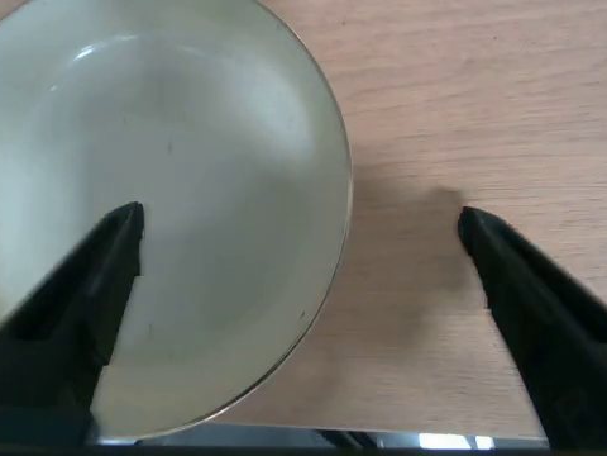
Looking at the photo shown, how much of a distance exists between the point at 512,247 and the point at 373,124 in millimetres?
57

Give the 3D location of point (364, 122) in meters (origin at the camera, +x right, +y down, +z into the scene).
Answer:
(0.020, -0.035, 0.137)

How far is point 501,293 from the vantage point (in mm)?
105

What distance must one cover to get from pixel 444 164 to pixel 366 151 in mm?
25

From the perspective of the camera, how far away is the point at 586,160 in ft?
0.42

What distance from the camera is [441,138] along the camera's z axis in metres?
0.13

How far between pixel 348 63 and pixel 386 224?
0.05 metres

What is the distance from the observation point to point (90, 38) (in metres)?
0.15

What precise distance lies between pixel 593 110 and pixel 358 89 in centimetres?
6.9

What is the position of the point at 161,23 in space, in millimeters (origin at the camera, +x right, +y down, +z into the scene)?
(-51, -73, 144)

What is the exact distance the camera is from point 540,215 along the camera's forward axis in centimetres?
13.1

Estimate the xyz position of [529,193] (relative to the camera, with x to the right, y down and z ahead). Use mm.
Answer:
(69, -11, 131)

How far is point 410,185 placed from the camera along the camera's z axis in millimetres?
136

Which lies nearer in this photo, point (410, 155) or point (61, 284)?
point (61, 284)

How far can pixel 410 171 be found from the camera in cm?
13.6

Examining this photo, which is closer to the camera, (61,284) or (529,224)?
(61,284)

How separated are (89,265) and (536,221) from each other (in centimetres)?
12.7

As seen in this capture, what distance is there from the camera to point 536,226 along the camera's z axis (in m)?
0.13

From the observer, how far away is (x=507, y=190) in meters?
0.13
